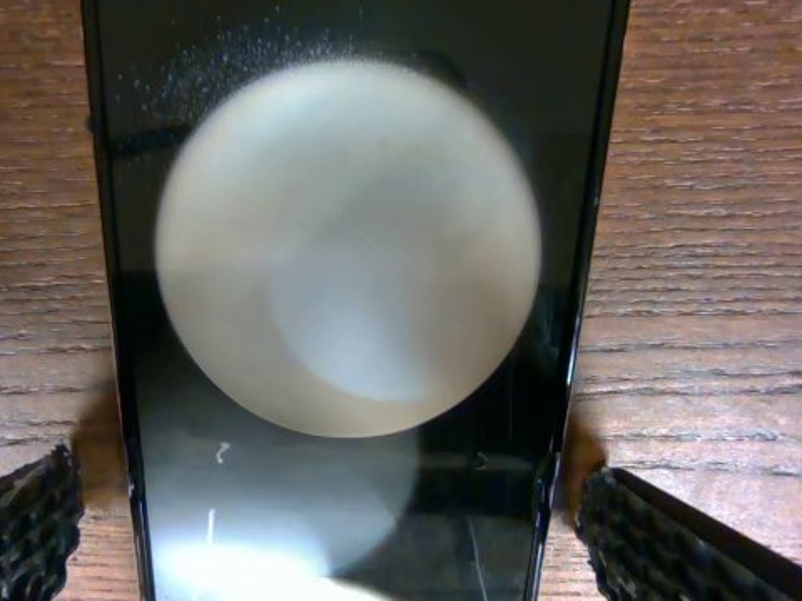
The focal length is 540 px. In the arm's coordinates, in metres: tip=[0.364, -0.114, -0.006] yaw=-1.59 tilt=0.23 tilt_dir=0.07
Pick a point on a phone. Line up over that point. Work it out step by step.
Phone: pixel (403, 515)
Spot straight below the gripper: (338, 488)
Error right in the picture ≈ 0.012 m
Error up in the picture ≈ -0.006 m
Picture right, in the arm's axes = (cos(yaw), sin(yaw)) = (cos(-1.59), sin(-1.59)) = (-0.019, -1.000)
Picture up, in the arm's axes = (-sin(yaw), cos(yaw)) = (1.000, -0.019)
Move = error right × picture right + error up × picture up = 0.012 × (-0.019, -1.000) + (-0.006) × (1.000, -0.019) = (-0.006, -0.012) m
Goal = tip + move = (0.364, -0.114) + (-0.006, -0.012) = (0.358, -0.126) m
Length of the move = √((-0.006)² + (-0.012)²) = 0.013 m
Lined up to begin with (within 0.02 m)? 0.013 < 0.02, so yes
